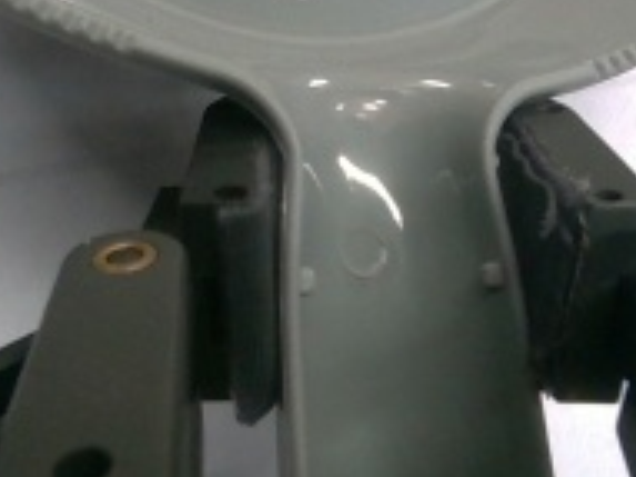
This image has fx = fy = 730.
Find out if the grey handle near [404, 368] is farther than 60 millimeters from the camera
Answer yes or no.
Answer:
yes
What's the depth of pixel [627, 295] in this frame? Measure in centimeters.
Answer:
8.4 centimeters
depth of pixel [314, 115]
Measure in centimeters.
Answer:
10.3 centimeters
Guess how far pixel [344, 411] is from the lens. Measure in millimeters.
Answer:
86 millimeters
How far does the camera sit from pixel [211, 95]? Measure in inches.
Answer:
5.6 inches
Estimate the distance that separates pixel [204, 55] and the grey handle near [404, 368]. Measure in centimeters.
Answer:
4.9 centimeters
